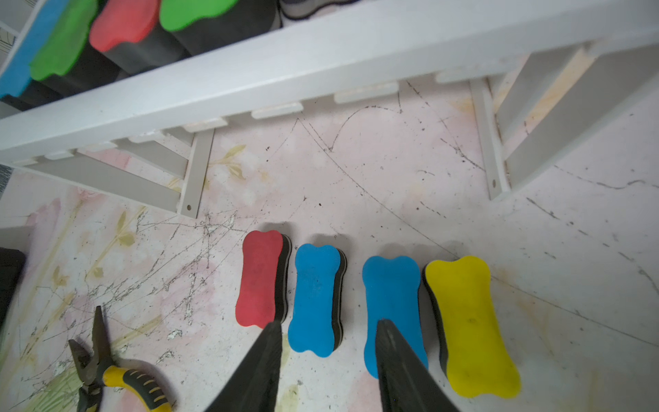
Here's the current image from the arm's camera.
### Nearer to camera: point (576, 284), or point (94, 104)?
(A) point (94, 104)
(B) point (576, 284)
(A)

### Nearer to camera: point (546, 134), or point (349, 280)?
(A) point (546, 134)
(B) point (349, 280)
(A)

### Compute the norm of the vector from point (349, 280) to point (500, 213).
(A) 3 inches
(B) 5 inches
(B)

